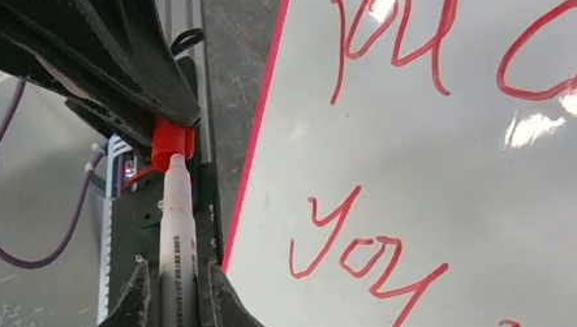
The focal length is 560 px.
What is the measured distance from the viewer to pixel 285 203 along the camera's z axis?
353 millimetres

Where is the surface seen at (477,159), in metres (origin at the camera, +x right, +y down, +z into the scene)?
(0.081, -0.001, 0.266)

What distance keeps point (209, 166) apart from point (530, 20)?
335 mm

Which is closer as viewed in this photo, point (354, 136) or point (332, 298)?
point (354, 136)

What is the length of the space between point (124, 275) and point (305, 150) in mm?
251

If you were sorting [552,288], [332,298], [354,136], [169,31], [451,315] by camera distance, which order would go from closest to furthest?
[552,288] → [451,315] → [354,136] → [332,298] → [169,31]

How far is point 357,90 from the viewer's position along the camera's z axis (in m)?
0.31

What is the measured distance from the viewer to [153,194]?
53.3 centimetres

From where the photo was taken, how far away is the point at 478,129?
26.4 cm

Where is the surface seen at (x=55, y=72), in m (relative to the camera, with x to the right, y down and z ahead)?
(-0.067, -0.026, 0.156)

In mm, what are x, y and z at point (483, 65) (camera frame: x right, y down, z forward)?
(81, -40, 260)

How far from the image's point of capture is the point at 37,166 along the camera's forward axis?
0.65 metres

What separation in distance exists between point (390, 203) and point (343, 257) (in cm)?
4.6

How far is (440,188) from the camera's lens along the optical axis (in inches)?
10.97

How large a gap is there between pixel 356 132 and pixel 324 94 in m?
0.03

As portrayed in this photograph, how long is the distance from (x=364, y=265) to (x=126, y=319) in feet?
0.77

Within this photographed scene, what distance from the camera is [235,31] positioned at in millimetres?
616

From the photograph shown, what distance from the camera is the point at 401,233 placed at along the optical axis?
0.30 meters

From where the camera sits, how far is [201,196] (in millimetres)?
515

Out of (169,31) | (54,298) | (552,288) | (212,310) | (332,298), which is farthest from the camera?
(169,31)

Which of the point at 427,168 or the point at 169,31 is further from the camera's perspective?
the point at 169,31

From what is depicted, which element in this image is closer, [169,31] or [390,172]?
[390,172]

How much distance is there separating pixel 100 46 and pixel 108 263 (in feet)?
1.32
